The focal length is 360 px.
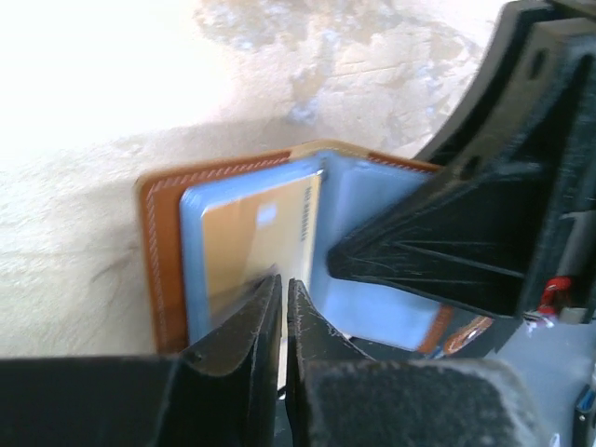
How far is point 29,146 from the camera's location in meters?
0.117

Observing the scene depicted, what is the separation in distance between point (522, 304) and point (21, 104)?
0.183 m

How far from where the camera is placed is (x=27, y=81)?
0.377 ft

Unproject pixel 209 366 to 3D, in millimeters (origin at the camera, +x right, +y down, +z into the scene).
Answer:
(-18, 26, 67)

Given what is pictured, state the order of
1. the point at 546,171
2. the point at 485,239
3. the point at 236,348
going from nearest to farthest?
the point at 236,348
the point at 546,171
the point at 485,239

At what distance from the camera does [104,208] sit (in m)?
0.134

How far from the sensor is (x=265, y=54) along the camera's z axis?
166mm

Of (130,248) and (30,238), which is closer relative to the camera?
(30,238)

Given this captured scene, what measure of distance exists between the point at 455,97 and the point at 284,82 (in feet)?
0.506

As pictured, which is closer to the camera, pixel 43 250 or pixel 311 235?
pixel 43 250

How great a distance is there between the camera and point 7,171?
115mm

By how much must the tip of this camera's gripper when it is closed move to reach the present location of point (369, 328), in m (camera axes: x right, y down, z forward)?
(0.040, 0.026, 0.031)

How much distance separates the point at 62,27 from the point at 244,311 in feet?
0.362

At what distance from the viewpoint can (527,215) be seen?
0.121 meters

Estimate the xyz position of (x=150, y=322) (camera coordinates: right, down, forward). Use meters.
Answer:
(-0.064, 0.040, 0.150)

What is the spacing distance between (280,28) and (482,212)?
0.122m

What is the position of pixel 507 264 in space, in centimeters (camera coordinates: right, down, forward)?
(7.3, 1.3, 12.9)

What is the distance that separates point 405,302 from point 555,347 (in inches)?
17.51

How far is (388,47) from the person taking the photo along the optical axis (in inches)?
8.45

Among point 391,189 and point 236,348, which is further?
point 391,189

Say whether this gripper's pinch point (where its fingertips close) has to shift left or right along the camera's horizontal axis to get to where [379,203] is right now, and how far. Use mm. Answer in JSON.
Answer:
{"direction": "right", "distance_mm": 39}

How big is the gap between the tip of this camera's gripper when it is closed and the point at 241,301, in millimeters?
19

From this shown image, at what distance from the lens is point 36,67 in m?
0.116

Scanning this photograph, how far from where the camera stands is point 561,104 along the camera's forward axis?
95 millimetres

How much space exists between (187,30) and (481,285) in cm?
15.4

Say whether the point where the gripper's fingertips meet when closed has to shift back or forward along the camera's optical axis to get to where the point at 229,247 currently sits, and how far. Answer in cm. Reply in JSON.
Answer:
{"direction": "back", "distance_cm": 2.7}

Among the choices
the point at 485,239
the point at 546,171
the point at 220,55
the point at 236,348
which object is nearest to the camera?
the point at 236,348
